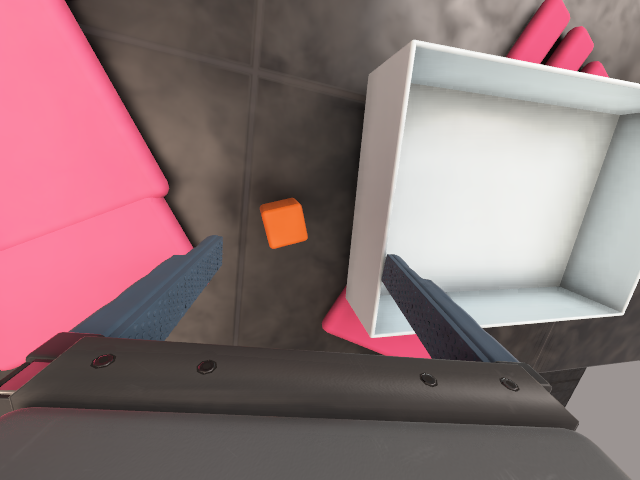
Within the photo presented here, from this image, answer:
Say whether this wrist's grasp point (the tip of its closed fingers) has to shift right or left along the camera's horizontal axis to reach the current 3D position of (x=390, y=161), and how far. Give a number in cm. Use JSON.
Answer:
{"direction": "right", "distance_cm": 6.5}

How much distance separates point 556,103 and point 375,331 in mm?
308

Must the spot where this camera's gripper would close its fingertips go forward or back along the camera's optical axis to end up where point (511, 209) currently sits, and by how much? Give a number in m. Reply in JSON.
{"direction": "forward", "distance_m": 0.104}

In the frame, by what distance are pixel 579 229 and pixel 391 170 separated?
0.328 meters

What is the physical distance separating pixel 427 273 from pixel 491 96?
0.648 feet

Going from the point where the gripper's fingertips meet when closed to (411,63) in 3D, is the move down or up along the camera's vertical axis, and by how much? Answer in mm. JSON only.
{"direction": "up", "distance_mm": 133}

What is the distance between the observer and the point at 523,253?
0.335 metres

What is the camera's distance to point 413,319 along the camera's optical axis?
0.155 metres

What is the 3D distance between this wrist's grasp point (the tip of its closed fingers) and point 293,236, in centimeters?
4.5

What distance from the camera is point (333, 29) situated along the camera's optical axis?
23.4cm

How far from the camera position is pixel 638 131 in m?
0.291

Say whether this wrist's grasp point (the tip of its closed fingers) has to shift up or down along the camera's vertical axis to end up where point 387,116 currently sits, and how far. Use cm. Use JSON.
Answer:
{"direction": "up", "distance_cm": 11.2}

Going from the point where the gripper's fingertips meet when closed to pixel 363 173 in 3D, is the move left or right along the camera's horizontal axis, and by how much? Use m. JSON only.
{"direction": "right", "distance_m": 0.053}

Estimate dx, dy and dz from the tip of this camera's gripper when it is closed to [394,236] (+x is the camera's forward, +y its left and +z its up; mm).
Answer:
(80, -94, 19)

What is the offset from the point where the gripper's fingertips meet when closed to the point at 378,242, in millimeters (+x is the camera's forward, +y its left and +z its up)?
(10, -60, 13)

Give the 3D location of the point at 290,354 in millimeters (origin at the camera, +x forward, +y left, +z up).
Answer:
(73, 8, -32)

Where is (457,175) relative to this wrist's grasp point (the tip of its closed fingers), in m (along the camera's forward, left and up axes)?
(0.075, -0.161, 0.085)

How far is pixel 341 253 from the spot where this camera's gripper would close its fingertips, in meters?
0.108

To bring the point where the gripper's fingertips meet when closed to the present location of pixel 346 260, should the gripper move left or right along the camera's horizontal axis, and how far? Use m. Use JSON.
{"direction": "right", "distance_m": 0.043}

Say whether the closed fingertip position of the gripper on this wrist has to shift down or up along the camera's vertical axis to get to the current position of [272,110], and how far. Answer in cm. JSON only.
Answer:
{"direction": "up", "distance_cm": 13.6}
